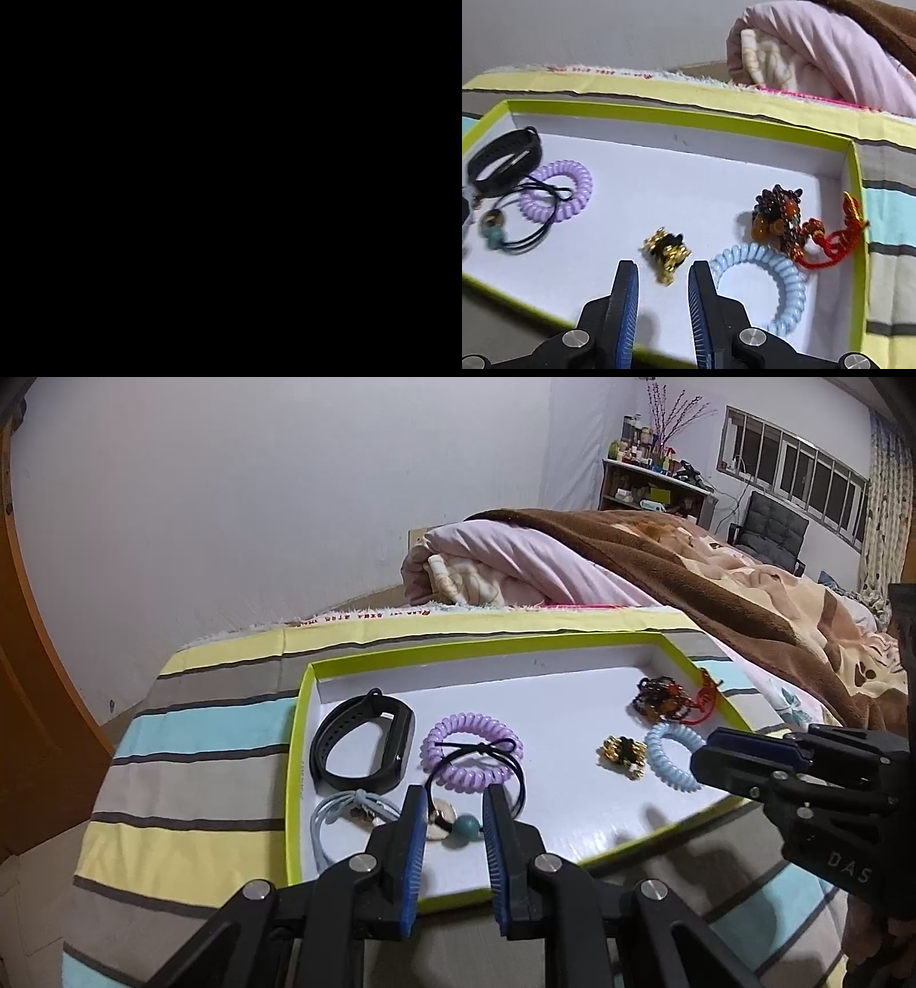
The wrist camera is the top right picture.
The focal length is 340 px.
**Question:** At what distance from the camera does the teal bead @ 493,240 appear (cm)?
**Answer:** 18.6

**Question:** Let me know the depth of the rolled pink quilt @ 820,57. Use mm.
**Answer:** 439

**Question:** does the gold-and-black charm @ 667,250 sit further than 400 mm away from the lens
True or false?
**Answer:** False.

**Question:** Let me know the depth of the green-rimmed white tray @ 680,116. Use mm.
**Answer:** 231

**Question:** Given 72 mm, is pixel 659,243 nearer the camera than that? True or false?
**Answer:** False.

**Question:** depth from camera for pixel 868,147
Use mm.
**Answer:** 241

